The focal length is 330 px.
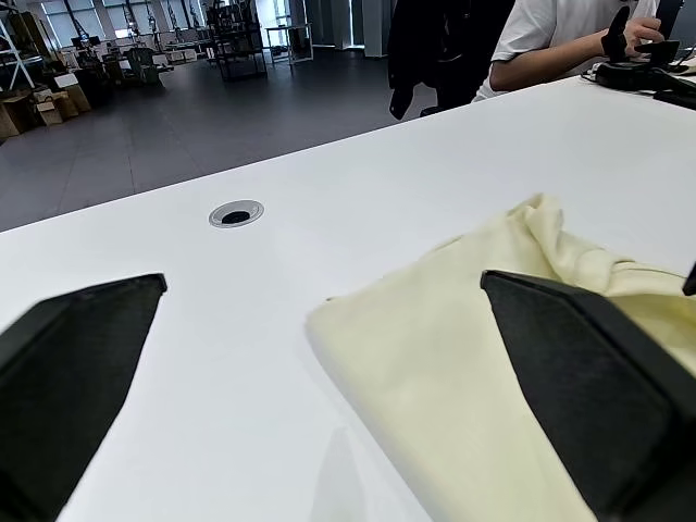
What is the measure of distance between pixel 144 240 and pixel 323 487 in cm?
31.4

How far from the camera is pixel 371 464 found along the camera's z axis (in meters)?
0.160

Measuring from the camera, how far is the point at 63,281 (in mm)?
305

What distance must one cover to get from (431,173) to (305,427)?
1.208ft

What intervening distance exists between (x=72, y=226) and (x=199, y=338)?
0.913ft

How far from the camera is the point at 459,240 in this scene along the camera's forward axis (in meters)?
0.306

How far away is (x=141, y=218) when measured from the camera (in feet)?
1.277

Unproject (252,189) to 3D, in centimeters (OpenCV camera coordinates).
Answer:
(-12.3, -11.3, 43.3)

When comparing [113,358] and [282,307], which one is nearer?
[113,358]

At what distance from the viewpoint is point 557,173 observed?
0.407 metres

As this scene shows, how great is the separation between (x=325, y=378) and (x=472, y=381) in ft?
0.282

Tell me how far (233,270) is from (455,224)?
221mm

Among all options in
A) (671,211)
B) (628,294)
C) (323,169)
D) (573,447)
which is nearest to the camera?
(573,447)

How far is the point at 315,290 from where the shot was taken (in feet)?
0.876

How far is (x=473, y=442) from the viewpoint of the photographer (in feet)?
0.536

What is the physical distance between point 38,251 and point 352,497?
1.322 ft

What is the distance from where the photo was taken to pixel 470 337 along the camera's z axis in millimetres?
213

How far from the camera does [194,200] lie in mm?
417

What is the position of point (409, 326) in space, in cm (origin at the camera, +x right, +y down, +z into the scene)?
(4.3, 3.5, 22.6)

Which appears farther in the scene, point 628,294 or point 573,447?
point 628,294

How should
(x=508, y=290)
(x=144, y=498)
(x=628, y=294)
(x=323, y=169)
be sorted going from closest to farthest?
(x=508, y=290) → (x=144, y=498) → (x=628, y=294) → (x=323, y=169)

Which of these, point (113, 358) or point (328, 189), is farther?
point (328, 189)

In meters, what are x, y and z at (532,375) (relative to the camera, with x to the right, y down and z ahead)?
(0.043, 0.023, 0.076)
